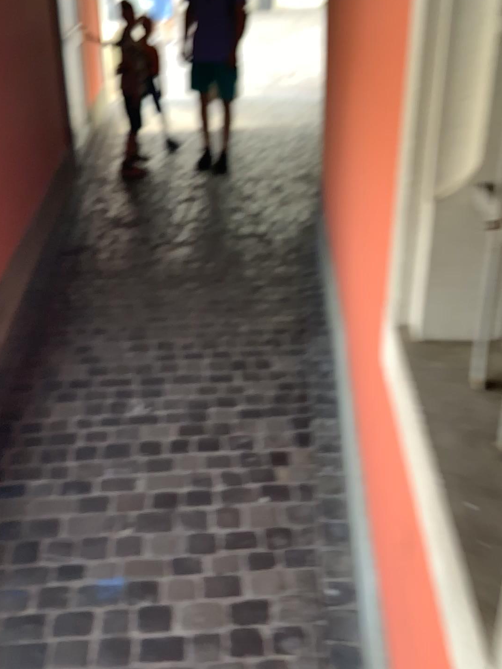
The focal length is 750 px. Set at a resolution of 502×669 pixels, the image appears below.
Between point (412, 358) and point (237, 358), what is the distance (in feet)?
6.09

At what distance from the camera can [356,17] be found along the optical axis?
259cm

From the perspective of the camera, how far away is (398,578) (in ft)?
4.62

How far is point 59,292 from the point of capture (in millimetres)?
3717

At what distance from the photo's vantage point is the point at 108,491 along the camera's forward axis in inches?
92.5

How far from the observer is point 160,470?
2.45 metres

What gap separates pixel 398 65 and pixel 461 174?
1.02ft

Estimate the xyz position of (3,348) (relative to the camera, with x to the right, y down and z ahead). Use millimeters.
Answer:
(-1030, 58, 3155)

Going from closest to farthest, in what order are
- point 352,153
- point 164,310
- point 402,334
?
point 402,334, point 352,153, point 164,310

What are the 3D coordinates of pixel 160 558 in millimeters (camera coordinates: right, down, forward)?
(-245, 608, 2086)

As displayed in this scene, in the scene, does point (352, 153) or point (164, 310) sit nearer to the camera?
point (352, 153)

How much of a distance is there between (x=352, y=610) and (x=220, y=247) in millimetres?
2737

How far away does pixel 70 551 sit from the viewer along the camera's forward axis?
6.94 ft

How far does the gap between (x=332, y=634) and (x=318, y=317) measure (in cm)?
181

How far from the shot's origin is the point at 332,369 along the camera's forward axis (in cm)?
302

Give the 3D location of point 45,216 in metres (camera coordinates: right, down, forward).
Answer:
(-1.26, -0.73, 4.61)

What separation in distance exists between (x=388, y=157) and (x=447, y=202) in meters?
0.44

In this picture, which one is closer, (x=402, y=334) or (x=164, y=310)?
(x=402, y=334)

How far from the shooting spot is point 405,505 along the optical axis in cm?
136

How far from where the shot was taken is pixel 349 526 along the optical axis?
85.8 inches

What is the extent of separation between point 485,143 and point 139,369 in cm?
209

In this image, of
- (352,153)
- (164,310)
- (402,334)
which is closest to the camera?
(402,334)
